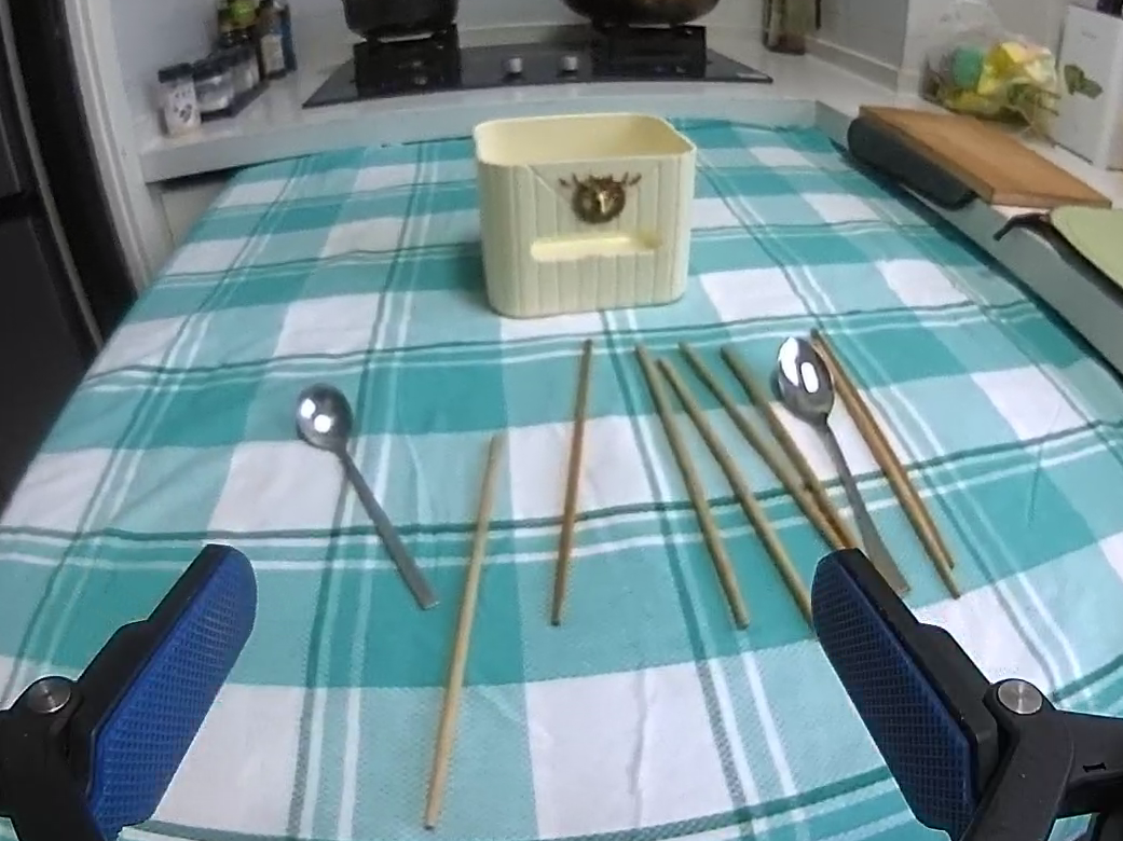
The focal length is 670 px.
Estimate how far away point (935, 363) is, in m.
0.428
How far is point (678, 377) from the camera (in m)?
0.425
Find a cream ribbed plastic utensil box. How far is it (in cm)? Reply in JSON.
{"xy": [586, 202], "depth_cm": 45.0}
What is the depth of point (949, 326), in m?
0.471
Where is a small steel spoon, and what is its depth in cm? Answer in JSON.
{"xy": [322, 411], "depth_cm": 39.0}
